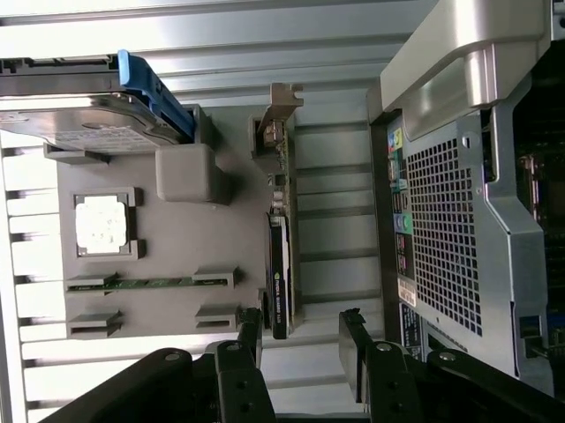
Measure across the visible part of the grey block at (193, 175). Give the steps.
True size ~ 3.0 cm
Edges: (193, 144), (193, 202)
Apparent size = 202 - 144 = 58 px
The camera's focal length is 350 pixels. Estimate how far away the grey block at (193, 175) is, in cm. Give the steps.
Distance from the camera = focal length * true size / apparent size = 350 * 3.0 / 58 = 18.1 cm
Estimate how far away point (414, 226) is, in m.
0.265
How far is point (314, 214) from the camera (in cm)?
32.4
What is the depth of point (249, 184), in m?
0.319
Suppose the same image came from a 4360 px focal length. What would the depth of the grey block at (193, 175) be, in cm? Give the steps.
Distance from the camera = focal length * true size / apparent size = 4360 * 3.0 / 58 = 225.5 cm
